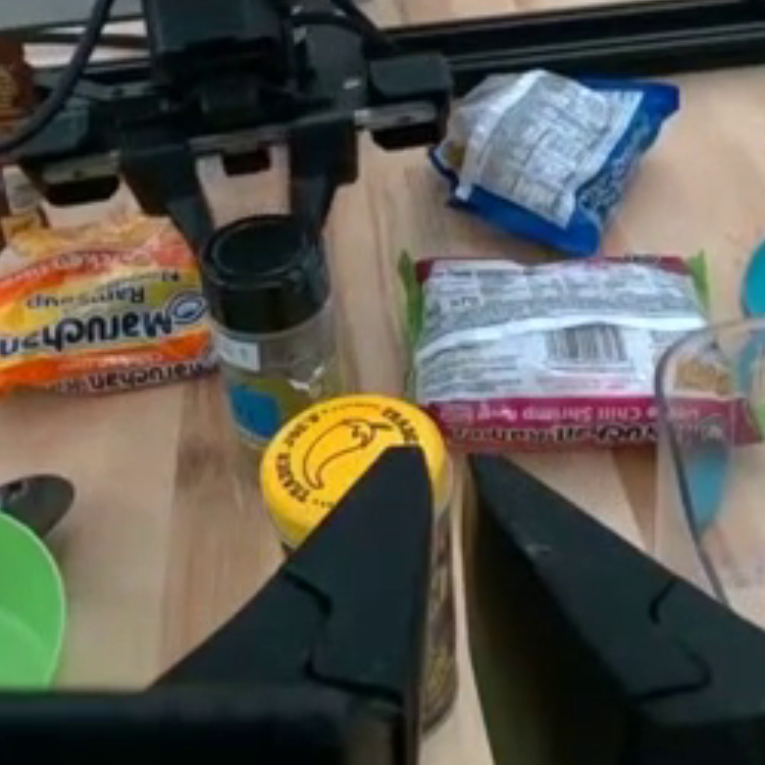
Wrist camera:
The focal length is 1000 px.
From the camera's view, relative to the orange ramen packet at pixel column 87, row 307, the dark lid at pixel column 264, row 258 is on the right.
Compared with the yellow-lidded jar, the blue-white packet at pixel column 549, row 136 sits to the right in the photo.
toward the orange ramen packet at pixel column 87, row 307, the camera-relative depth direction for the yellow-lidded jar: farther
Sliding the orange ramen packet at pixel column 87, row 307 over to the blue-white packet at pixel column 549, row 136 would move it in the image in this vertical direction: up.
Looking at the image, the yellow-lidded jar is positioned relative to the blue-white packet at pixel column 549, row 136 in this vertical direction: down.
